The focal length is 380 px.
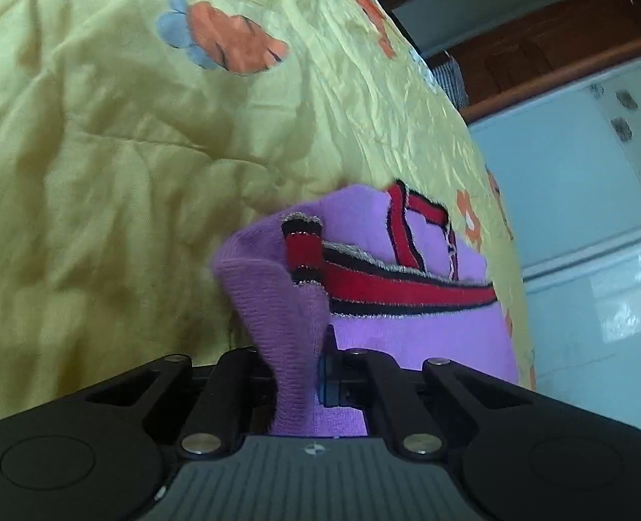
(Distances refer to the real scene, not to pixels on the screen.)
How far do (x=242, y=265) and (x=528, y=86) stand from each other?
1706mm

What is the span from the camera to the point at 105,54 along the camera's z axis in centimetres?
10.3

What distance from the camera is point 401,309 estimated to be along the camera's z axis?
0.745ft

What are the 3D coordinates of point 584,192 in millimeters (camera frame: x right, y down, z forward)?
(950, -235, 1097)

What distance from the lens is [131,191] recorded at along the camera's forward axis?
10.7cm

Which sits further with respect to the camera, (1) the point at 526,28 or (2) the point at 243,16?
(1) the point at 526,28

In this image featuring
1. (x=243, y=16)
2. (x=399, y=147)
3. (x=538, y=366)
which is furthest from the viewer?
(x=538, y=366)

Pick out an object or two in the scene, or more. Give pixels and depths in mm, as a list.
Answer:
- purple knit garment [420,332]: 241 mm
- yellow bedspread [90,135]: 98 mm

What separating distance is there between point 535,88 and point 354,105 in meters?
1.524

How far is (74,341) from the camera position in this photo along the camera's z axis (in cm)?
8.2

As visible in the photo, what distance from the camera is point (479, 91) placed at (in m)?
2.039

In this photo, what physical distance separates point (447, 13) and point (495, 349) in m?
4.056

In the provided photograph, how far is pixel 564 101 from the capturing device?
1.252 m

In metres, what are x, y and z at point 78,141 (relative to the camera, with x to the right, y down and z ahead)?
(-0.074, -0.036, 0.093)

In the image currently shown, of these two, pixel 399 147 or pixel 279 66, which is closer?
pixel 279 66

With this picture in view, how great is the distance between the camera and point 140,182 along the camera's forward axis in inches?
4.35

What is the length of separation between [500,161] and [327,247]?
1476 mm

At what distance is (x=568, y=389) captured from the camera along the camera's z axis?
35.85 inches
